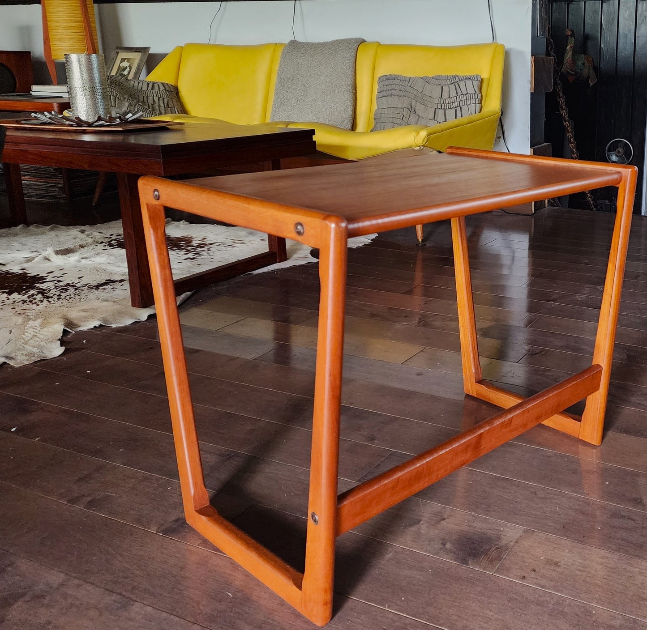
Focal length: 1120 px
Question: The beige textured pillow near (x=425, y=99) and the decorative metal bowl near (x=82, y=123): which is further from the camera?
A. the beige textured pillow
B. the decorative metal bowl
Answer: A. the beige textured pillow

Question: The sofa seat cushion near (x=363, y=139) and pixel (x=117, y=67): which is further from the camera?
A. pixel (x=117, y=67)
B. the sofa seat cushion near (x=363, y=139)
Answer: A. pixel (x=117, y=67)

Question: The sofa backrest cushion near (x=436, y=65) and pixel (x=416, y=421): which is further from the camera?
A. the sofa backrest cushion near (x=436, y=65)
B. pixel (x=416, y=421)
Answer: A. the sofa backrest cushion near (x=436, y=65)

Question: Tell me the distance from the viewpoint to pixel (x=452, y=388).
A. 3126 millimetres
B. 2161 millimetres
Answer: A. 3126 millimetres

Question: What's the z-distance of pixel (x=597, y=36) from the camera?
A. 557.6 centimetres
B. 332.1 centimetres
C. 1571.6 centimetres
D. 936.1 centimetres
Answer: A. 557.6 centimetres

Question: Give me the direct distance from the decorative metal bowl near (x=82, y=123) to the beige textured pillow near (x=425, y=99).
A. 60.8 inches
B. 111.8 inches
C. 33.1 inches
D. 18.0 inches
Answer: A. 60.8 inches

